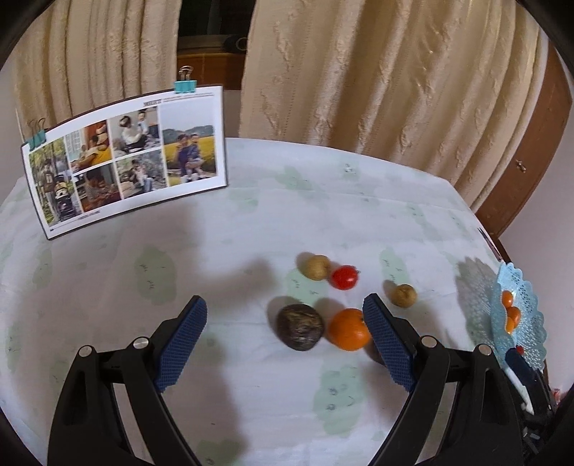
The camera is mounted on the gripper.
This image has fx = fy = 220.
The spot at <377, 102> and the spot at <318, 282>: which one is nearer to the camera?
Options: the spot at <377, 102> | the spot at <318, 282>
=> the spot at <318, 282>
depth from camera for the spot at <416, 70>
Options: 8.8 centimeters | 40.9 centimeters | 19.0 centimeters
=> 40.9 centimeters
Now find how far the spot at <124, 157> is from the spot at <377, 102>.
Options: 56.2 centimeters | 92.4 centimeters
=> 56.2 centimeters
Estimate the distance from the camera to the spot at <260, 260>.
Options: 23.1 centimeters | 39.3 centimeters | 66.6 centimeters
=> 23.1 centimeters
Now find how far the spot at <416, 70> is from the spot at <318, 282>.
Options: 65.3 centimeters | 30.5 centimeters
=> 65.3 centimeters
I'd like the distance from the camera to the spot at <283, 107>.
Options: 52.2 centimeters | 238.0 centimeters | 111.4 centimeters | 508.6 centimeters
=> 52.2 centimeters
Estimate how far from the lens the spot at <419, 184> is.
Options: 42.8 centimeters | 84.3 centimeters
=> 42.8 centimeters
